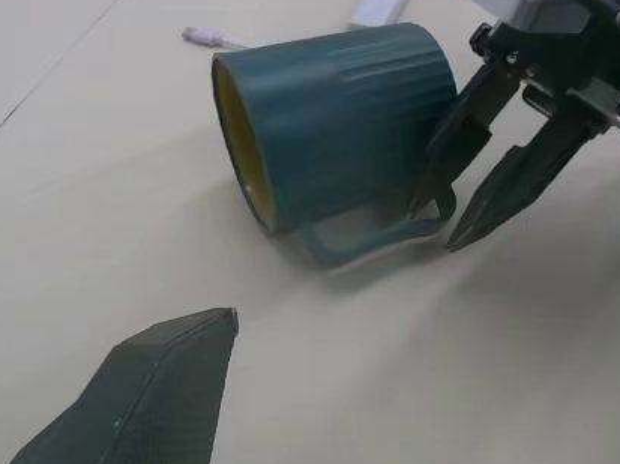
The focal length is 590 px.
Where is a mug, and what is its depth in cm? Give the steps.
Pixel: (328, 117)
Edge pixels: (325, 37), (363, 257)
Size in pixels = √((363 - 325)² + (257 - 37)²) = 223 px
Real size ≈ 9.9 cm
Depth = focal length · real size / size in pixels = 590 · 9.9 / 223 = 26.2 cm
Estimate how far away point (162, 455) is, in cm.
7.1
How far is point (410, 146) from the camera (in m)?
0.270
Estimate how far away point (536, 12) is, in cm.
18.5
